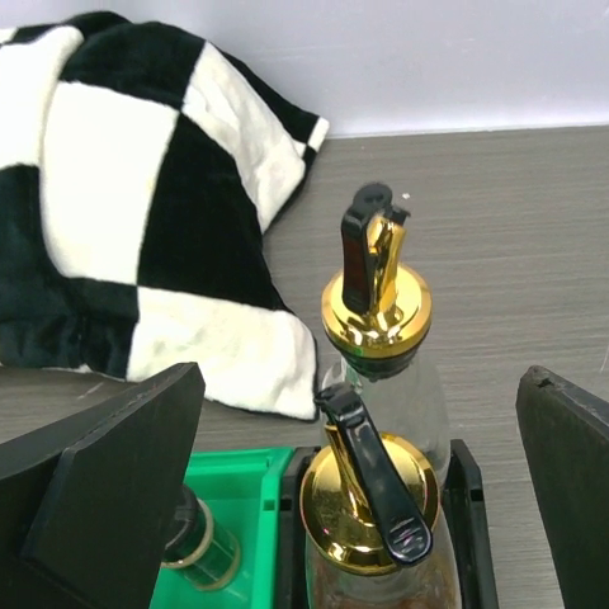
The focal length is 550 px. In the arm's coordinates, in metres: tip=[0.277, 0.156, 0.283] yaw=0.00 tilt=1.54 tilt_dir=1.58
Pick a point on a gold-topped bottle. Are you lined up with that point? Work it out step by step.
Gold-topped bottle: at (377, 294)
Where the gripper would land if lowered straight down: (392, 592)
Gap right in the image ≈ 0.007 m (measured in the arm's xy plane; from this camera angle, the point appears left of the landing spot)
Gap up in the image ≈ 0.022 m
Image right, in the arm's axes = (cos(yaw), sin(yaw)) = (cos(0.00), sin(0.00)) = (1.000, 0.000)
Image up, in the arm's axes = (-sin(yaw), cos(yaw)) = (0.000, 1.000)
Move = gap right × image right + gap up × image up = 0.007 × (1.000, 0.000) + 0.022 × (0.000, 1.000) = (0.007, 0.022) m
New position = tip + move = (0.277, 0.156) + (0.007, 0.022) = (0.284, 0.178) m
Length of the move = √(0.007² + 0.022²) = 0.023 m
Lined up (within 0.02 m)? 0.023 ≥ 0.02, so no
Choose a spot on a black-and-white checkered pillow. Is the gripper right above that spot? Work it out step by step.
Black-and-white checkered pillow: at (74, 157)
Where the gripper would land if lowered straight down: (392, 592)
Gap right in the image ≈ -0.207 m
Gap up in the image ≈ 0.240 m
Image right, in the arm's axes = (cos(yaw), sin(yaw)) = (cos(0.00), sin(0.00)) = (1.000, 0.000)
Image up, in the arm's axes = (-sin(yaw), cos(yaw)) = (0.000, 1.000)
Move = gap right × image right + gap up × image up = -0.207 × (1.000, 0.000) + 0.240 × (0.000, 1.000) = (-0.207, 0.240) m
New position = tip + move = (0.277, 0.156) + (-0.207, 0.240) = (0.070, 0.396) m
Length of the move = √((-0.207)² + 0.240²) = 0.317 m
Lined up (within 0.02 m)? 0.317 ≥ 0.02, so no
